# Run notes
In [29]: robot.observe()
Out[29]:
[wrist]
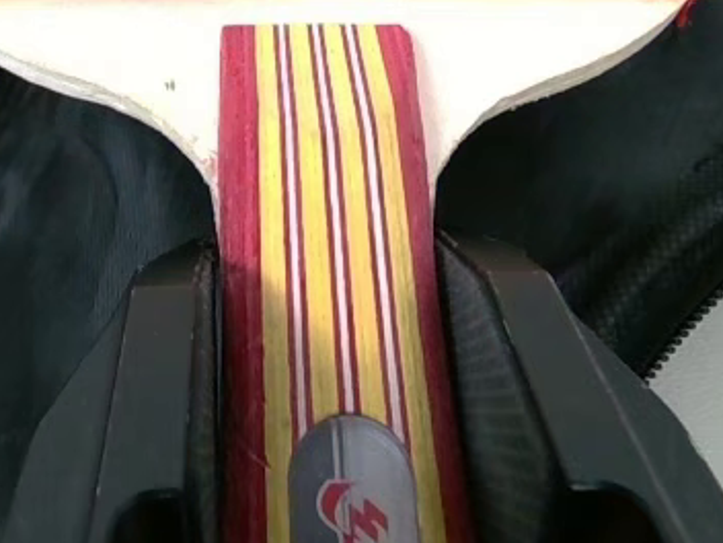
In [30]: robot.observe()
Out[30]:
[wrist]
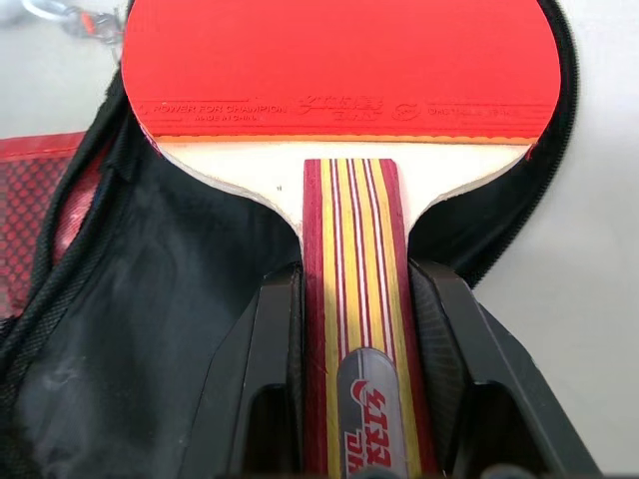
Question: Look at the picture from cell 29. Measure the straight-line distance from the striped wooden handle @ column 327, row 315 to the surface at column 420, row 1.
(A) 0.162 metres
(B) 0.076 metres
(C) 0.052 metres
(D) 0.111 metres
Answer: (C) 0.052 metres

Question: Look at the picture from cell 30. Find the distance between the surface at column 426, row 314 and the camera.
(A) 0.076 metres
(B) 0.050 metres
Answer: (A) 0.076 metres

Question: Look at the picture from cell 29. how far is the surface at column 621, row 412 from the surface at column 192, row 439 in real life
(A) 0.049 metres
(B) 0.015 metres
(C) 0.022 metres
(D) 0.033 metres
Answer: (D) 0.033 metres

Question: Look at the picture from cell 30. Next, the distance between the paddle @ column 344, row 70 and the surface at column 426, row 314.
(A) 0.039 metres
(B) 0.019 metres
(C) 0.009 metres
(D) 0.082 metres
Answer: (D) 0.082 metres

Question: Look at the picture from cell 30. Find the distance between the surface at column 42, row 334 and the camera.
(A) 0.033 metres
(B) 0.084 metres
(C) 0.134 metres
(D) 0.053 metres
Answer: (C) 0.134 metres

